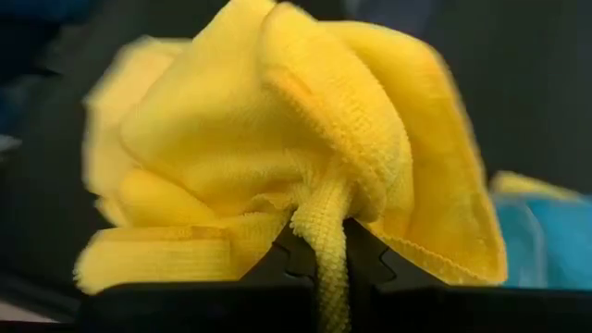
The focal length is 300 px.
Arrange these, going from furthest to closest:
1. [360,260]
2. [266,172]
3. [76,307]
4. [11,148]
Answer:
[11,148], [76,307], [266,172], [360,260]

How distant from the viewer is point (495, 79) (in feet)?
1.202

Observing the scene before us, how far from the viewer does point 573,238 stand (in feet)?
0.877

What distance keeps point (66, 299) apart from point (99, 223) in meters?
0.068

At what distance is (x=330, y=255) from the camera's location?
7.4 centimetres

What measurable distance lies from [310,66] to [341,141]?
2.7 centimetres

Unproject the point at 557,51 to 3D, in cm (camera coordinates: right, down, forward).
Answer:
(33.5, -15.2, 38.5)

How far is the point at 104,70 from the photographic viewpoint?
0.333m

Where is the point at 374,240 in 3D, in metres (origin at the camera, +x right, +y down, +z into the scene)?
(0.020, 0.019, 0.078)

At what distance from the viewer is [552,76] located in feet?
1.225

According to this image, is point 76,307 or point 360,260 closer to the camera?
point 360,260

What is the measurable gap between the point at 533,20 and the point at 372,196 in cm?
46.9

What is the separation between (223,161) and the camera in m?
0.135

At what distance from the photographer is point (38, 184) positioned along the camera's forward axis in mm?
292

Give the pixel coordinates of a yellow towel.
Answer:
[277, 120]

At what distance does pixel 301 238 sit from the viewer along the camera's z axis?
0.258 feet

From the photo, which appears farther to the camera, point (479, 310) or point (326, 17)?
point (326, 17)

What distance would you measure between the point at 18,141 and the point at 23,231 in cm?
9.4
